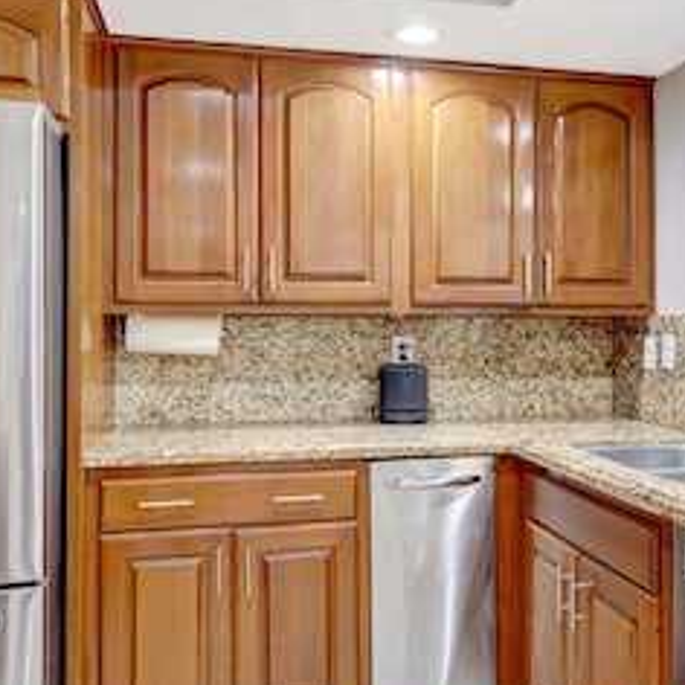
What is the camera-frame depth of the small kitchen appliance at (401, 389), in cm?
302.7
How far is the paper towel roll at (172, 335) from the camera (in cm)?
284.8
